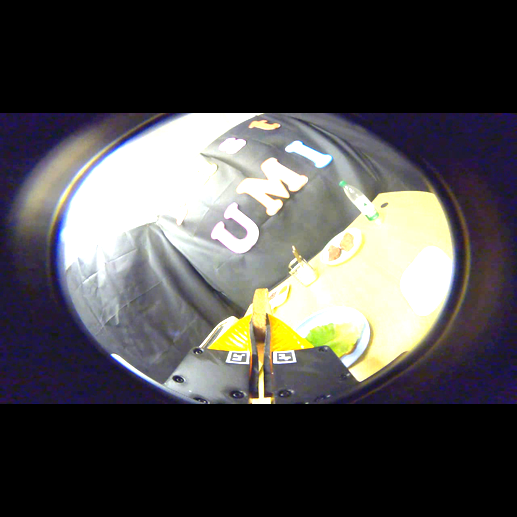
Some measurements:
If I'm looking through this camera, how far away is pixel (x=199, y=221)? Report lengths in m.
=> 0.960
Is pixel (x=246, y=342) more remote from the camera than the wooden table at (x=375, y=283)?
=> no
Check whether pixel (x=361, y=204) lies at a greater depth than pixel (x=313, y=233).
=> no
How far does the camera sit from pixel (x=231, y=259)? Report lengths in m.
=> 0.996
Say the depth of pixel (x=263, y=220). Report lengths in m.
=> 0.826
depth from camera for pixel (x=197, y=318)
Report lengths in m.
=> 0.738
